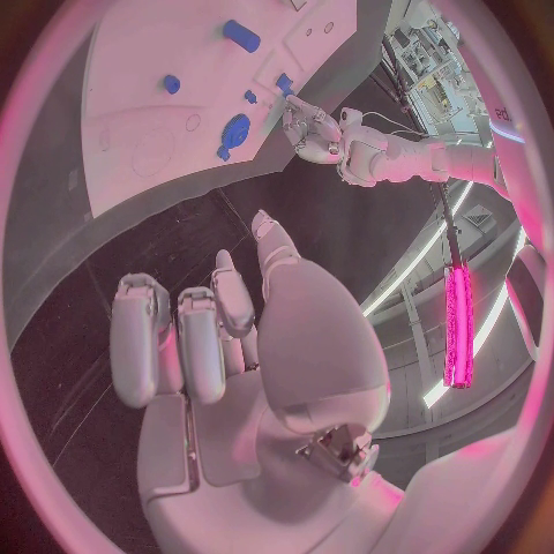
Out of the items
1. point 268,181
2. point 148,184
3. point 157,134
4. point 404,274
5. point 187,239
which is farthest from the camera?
point 404,274

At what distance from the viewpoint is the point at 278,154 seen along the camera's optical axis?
0.539 m

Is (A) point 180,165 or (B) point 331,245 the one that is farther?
(B) point 331,245

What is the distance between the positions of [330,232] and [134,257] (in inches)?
46.42

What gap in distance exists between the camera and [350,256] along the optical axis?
1101mm

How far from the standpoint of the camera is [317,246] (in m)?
1.097

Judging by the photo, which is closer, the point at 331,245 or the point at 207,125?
the point at 207,125

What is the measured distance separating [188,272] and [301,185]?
0.804 meters

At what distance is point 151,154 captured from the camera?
0.142 meters

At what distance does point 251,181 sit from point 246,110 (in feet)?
2.526

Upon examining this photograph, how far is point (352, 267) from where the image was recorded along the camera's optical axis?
1128 millimetres

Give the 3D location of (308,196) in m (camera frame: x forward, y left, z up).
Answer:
(0.965, -0.247, 0.423)

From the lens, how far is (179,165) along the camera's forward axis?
0.207 meters

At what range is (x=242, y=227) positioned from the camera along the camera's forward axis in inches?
41.92

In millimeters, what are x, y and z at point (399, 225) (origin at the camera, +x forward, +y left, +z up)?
(964, -1023, 324)

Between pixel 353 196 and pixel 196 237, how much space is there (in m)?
1.021

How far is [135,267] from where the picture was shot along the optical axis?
55.2 cm

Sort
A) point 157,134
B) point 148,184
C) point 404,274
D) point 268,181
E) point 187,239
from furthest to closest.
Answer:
1. point 404,274
2. point 268,181
3. point 187,239
4. point 148,184
5. point 157,134

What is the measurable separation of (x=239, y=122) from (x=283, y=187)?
0.783 metres

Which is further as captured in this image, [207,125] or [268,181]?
[268,181]

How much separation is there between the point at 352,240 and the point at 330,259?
0.662 feet

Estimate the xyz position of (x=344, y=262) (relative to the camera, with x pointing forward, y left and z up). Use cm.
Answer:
(112.2, -56.3, 8.6)

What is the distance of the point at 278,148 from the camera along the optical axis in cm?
49.0
